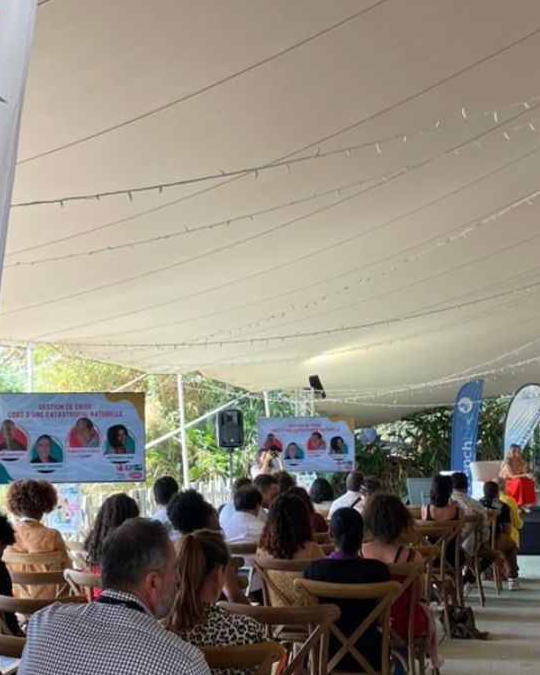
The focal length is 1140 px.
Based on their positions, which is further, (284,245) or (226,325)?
(226,325)

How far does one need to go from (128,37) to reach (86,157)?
1.18m

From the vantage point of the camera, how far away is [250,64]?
4633mm

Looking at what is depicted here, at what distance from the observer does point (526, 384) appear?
23.1 metres

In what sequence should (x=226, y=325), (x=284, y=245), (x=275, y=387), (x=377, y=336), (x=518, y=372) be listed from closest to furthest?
(x=284, y=245) < (x=226, y=325) < (x=377, y=336) < (x=275, y=387) < (x=518, y=372)

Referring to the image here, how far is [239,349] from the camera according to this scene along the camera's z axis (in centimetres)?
1439

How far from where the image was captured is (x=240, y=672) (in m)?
3.01

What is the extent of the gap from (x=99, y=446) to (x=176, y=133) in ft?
14.4

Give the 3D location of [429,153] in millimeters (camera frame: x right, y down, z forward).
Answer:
(923, -1066, 6750)

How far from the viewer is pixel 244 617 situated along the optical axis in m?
3.20

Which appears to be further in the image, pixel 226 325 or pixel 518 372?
pixel 518 372

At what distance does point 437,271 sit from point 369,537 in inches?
244

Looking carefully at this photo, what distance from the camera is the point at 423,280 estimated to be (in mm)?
11419

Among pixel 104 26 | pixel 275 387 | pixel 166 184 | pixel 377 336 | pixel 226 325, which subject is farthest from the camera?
pixel 275 387

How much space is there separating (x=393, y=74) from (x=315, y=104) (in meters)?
0.37

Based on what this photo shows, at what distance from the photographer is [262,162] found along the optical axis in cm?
593

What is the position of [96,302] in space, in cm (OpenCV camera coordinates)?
(-139, -28, 906)

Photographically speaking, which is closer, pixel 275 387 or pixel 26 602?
pixel 26 602

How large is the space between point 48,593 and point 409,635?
2.18 meters

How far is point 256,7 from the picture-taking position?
413cm

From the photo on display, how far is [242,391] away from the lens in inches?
838

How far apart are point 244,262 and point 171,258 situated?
3.34 feet

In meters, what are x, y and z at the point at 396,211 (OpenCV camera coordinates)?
(0.89, -0.89, 8.17)
